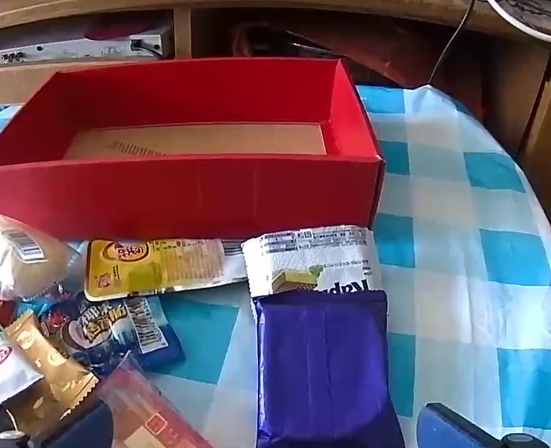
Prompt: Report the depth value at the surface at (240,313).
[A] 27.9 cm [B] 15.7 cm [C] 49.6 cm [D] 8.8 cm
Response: A

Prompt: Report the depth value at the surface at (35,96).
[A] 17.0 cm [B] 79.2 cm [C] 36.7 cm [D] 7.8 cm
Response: C

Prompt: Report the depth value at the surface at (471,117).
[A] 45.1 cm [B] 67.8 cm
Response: A

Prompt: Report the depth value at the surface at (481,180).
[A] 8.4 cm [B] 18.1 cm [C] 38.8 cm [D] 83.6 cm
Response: C

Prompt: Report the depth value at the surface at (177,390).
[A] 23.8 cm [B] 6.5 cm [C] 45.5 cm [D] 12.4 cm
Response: A

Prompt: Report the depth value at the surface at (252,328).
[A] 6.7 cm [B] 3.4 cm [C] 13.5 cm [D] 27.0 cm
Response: D

